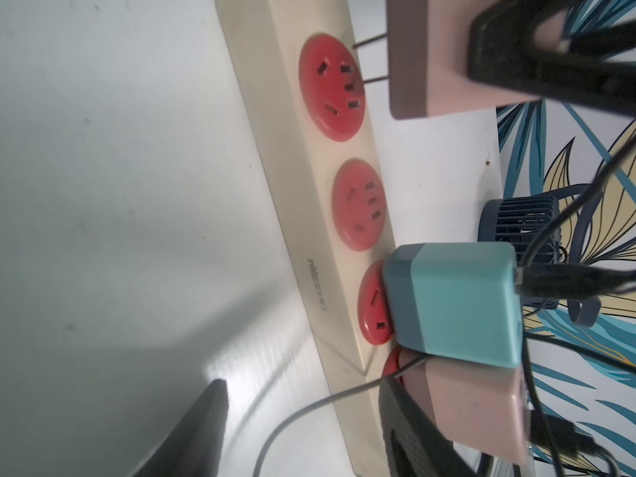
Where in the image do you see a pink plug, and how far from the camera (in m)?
(458,62), 0.082 m

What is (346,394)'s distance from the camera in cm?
13.4

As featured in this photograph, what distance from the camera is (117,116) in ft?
0.257

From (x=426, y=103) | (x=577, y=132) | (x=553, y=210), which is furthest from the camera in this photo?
(x=577, y=132)

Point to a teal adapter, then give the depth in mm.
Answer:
[458, 306], 104 mm

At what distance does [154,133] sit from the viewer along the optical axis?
8.5 centimetres

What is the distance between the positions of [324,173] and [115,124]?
0.229ft

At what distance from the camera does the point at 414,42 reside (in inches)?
3.36

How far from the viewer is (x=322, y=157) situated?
10.3 centimetres

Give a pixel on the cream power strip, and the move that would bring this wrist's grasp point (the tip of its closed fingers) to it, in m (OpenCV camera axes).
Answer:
[293,231], offset (-0.005, -0.053, 0.020)

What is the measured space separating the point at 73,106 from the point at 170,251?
47 mm

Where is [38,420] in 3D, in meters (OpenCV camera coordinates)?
(-0.073, 0.045, 0.066)

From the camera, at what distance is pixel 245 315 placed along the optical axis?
0.359ft

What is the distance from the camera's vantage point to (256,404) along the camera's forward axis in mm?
114

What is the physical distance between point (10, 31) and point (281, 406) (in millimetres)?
148

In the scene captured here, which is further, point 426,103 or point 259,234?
point 259,234

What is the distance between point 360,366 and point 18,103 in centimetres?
14.0

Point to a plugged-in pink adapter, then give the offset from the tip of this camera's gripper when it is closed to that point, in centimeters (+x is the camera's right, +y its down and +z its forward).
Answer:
(471, 408), offset (6.8, 1.5, 1.9)

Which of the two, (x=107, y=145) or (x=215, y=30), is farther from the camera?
(x=215, y=30)

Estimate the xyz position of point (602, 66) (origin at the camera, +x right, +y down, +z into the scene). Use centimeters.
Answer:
(6.6, -3.7, 6.6)

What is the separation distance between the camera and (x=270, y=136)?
106mm
